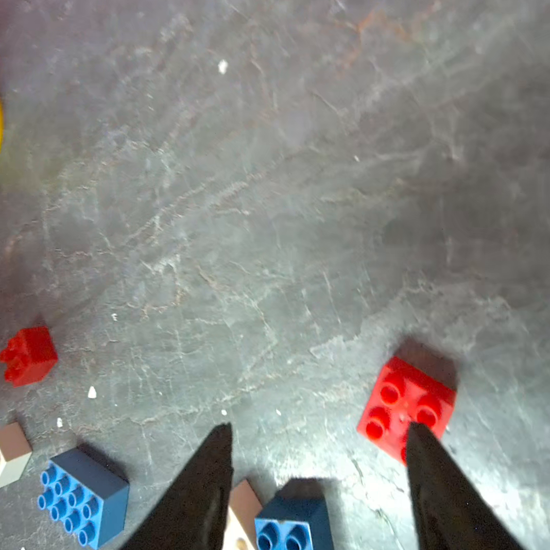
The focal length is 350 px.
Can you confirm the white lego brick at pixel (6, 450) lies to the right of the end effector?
no
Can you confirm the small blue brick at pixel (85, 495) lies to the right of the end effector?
no
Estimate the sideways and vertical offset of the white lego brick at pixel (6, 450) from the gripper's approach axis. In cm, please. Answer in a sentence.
The alignment correction needed for the white lego brick at pixel (6, 450) in the gripper frame is 25.3 centimetres left and 17.5 centimetres down.
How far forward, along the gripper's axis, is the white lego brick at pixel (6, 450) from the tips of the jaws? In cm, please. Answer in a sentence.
Depth-wise, along the approach, the white lego brick at pixel (6, 450) lies in front of the fingers by 12.0 centimetres.
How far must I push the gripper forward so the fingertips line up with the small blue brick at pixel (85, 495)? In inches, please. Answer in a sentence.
The along-axis distance from the fingertips to the small blue brick at pixel (85, 495) works out to 3.0 inches.
